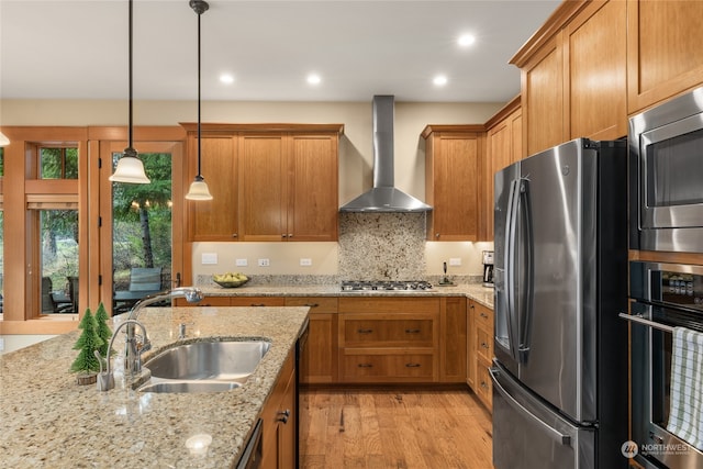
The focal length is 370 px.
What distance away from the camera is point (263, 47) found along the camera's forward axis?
2.95 metres

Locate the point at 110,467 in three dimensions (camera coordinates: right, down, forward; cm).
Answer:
(-51, 49, 79)

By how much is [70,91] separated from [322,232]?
3.00 metres

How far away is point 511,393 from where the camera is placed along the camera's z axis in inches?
73.2

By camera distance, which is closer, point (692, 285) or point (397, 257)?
point (692, 285)

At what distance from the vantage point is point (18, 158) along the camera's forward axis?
4031 mm

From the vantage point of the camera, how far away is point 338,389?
11.7 ft

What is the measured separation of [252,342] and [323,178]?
2276 millimetres

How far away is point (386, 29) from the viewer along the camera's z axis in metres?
2.70

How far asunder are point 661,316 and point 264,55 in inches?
121

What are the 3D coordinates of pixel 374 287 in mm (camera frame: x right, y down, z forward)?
(229, 536, 3787)

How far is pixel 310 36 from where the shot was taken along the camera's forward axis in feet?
9.12

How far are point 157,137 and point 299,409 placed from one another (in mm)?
3363

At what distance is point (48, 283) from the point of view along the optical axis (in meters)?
4.15

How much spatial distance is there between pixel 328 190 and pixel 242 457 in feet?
9.98

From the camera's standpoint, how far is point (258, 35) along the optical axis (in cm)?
277

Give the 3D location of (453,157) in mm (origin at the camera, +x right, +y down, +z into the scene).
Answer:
(1036, -784, 3801)

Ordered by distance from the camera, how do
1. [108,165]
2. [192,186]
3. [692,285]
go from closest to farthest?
[692,285] → [192,186] → [108,165]

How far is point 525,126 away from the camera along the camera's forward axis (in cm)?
218

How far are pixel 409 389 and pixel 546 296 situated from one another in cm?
234

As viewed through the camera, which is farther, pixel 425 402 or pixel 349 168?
pixel 349 168

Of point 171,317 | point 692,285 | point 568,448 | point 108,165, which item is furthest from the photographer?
point 108,165

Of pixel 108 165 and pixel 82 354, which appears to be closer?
pixel 82 354
